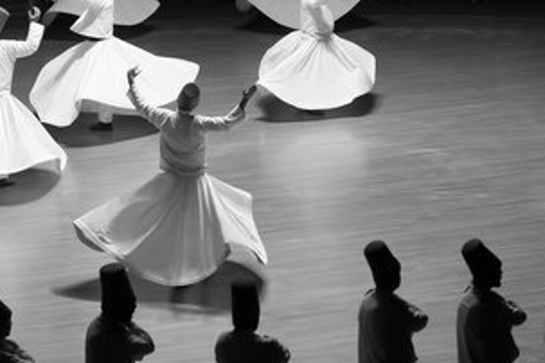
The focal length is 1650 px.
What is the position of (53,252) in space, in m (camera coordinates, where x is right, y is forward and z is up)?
(-1.34, 9.99, -0.43)

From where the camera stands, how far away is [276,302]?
29.9 feet

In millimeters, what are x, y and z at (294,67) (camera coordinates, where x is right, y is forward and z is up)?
(172, 13261, 916)

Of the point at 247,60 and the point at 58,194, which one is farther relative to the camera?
the point at 247,60

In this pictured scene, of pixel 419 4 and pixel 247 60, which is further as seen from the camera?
pixel 419 4

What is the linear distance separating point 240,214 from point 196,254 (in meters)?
0.35

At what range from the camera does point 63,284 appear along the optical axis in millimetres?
9436

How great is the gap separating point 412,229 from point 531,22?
7.48m

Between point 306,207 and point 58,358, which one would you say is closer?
point 58,358

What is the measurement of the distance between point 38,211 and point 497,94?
4777mm

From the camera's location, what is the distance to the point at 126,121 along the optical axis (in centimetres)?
1337

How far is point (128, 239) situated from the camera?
907 centimetres

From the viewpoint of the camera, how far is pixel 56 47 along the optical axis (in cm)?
1645

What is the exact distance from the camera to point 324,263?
9.75 m

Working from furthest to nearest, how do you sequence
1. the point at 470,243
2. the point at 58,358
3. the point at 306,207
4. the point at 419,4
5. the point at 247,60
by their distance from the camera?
the point at 419,4 > the point at 247,60 > the point at 306,207 > the point at 58,358 > the point at 470,243

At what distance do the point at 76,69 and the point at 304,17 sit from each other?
191 centimetres

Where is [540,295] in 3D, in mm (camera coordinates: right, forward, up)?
(1464, 9101, -625)

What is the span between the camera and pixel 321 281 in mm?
9459

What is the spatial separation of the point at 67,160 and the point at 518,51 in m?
5.47

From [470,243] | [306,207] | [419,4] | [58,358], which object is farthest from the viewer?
[419,4]

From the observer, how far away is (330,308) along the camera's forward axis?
9031 mm

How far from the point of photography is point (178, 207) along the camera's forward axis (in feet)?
29.6

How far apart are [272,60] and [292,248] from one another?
3693 mm
